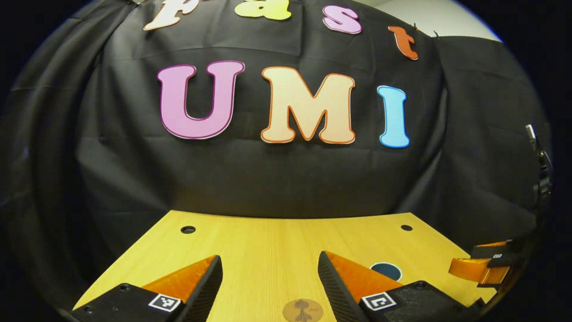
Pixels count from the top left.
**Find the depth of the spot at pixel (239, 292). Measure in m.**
0.310 m

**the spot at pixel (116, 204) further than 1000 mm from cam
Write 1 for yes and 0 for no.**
0

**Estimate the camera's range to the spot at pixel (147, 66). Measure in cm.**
49.2 cm

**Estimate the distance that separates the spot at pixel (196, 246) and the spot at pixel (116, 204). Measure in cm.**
43.0 cm

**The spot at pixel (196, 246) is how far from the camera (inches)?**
18.0 in

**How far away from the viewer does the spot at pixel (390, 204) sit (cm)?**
74.8 cm

